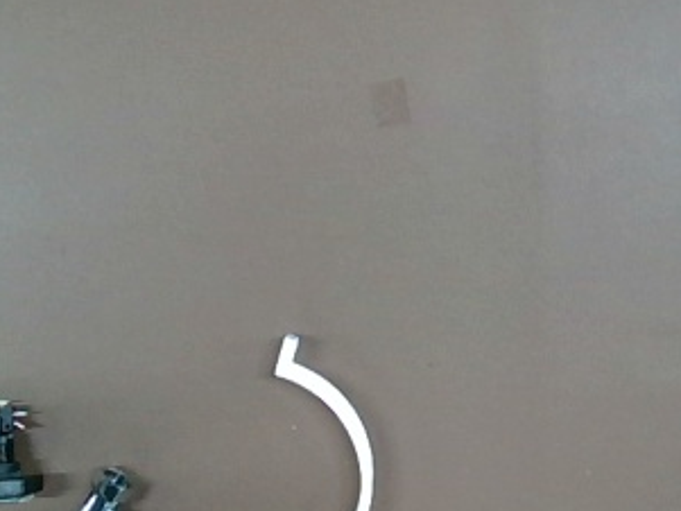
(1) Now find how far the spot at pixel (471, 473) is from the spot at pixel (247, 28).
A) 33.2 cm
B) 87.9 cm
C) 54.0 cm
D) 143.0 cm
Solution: A
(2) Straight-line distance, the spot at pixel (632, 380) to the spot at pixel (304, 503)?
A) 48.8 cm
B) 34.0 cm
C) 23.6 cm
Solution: C
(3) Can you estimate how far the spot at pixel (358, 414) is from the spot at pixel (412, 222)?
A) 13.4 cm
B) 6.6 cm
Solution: A
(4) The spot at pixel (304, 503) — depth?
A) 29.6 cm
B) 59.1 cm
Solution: B
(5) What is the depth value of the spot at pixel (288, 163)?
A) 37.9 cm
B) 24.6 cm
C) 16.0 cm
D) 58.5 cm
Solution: D
